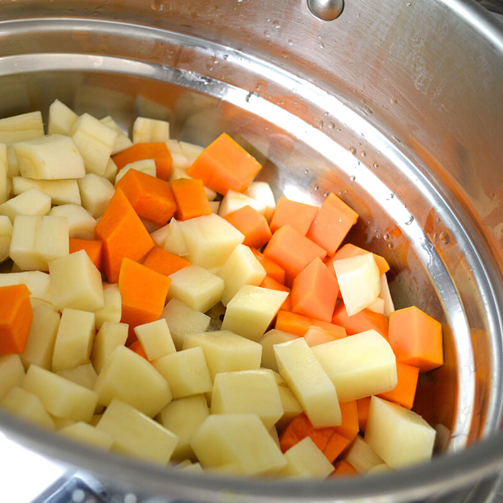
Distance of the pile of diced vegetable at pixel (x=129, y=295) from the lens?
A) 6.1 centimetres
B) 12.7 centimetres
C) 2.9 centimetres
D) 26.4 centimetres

D) 26.4 centimetres

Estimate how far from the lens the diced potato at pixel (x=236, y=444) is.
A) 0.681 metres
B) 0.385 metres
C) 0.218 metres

C) 0.218 metres

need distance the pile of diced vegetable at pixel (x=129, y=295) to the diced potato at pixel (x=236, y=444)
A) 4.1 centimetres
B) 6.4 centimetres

B) 6.4 centimetres

